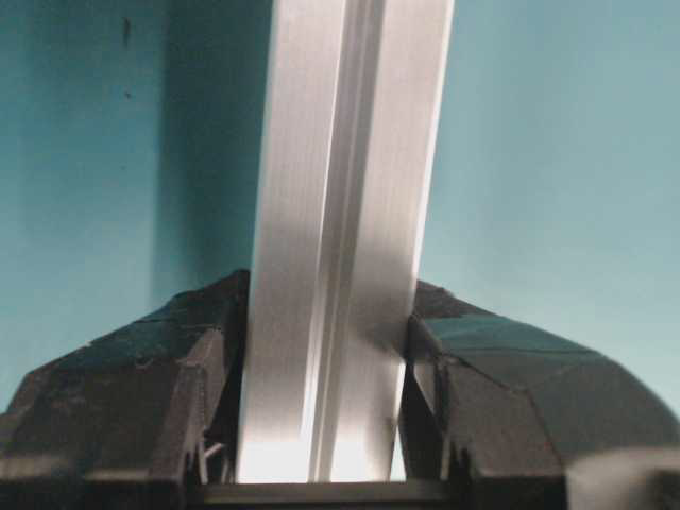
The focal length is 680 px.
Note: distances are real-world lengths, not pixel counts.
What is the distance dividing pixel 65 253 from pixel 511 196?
13.9 cm

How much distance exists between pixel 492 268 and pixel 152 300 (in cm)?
10.8

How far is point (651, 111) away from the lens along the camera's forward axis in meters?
0.212

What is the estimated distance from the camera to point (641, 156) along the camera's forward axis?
215 millimetres

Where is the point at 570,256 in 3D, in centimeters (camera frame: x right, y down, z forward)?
(7.8, 0.2, 21.8)

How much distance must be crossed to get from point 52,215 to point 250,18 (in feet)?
0.269

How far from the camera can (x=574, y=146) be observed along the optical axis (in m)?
0.213

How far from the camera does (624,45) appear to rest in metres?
0.207

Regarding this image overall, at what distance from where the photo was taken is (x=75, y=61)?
19.2 cm

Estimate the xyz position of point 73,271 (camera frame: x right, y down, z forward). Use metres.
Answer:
(-0.077, 0.006, 0.204)

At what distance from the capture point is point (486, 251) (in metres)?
0.216

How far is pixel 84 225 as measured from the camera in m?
0.202

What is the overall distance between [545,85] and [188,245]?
12.0cm

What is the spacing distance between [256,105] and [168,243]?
0.162ft

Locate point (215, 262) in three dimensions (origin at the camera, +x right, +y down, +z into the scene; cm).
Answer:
(-3.4, 0.4, 20.7)

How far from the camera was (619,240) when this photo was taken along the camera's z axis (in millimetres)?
219

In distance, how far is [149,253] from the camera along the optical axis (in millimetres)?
205

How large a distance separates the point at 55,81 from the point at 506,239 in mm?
144
